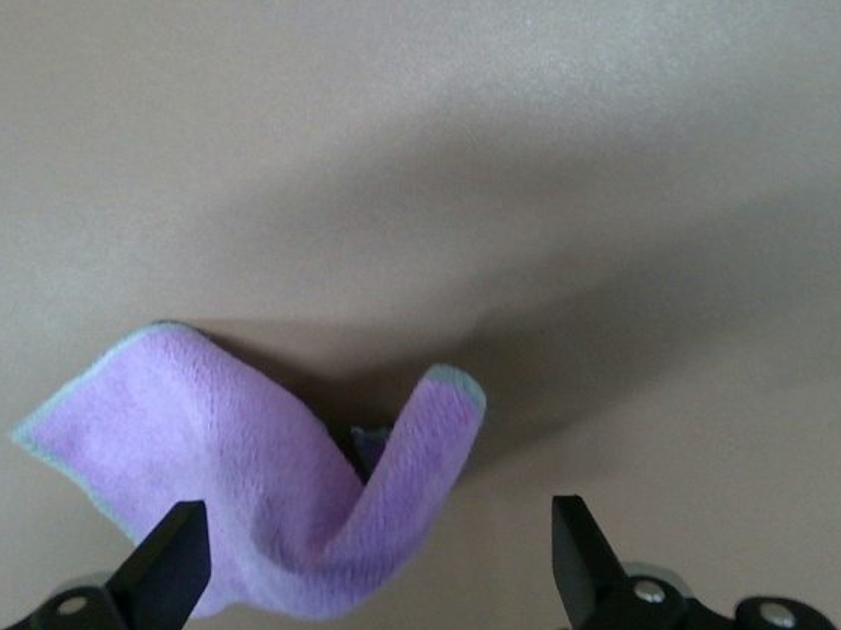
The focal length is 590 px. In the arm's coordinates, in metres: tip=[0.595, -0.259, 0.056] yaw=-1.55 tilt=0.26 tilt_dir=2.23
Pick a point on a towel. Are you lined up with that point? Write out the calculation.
Towel: pixel (171, 419)
Spot straight below the gripper: (393, 480)
Offset right in the picture ≈ -0.104 m
Offset up in the picture ≈ -0.011 m, ignoring height (the point only appears above the landing spot because of the viewpoint)
Picture right, in the arm's axes = (cos(yaw), sin(yaw)) = (cos(-1.55), sin(-1.55)) = (0.021, -1.000)
Picture up, in the arm's axes = (-sin(yaw), cos(yaw)) = (1.000, 0.021)
Move = offset right * picture right + offset up * picture up = -0.104 * (0.021, -1.000) + (-0.011) * (1.000, 0.021) = (-0.013, 0.104) m
New position = tip + move = (0.595, -0.259) + (-0.013, 0.104) = (0.582, -0.155) m
Length of the move = sqrt((-0.013)^2 + 0.104^2) = 0.105 m
Lined up (within 0.02 m)? 0.105 >= 0.02, so no
